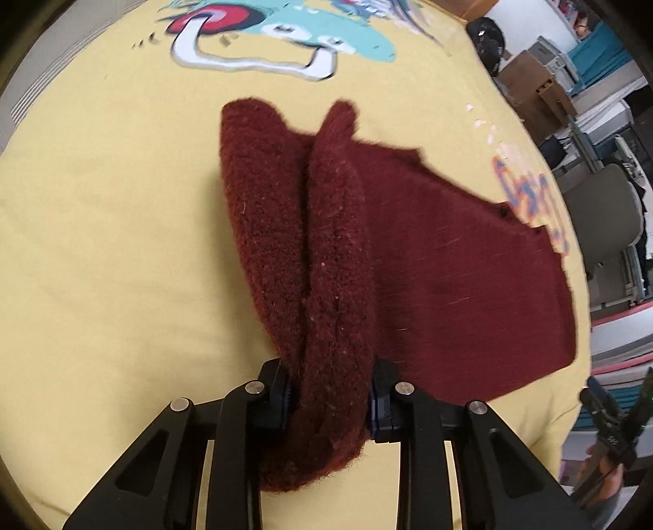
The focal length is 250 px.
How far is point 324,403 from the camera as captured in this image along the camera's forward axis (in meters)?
0.08

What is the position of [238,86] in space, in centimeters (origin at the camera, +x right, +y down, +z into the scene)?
(-9.6, -20.3, 20.3)

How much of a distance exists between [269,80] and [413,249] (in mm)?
241

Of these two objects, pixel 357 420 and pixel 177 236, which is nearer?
pixel 357 420

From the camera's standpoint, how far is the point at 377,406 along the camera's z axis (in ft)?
0.24

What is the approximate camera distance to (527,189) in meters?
0.37

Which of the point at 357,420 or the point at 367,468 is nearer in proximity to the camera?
the point at 357,420

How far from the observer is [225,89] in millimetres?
196

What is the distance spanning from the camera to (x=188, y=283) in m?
0.15

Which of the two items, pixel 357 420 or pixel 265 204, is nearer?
pixel 357 420

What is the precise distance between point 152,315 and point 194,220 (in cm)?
7.4

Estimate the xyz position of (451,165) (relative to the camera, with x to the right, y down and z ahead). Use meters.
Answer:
(0.156, -0.139, 0.272)

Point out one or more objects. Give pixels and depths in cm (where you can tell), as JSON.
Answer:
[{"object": "yellow bed cover", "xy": [102, 244]}, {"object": "dark red knitted sweater", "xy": [449, 277], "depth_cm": 19.3}]

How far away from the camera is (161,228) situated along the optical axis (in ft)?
0.50

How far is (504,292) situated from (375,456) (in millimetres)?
206

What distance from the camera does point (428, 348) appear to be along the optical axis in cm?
17.3

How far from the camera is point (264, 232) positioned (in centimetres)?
10.7

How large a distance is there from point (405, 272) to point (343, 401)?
122 millimetres
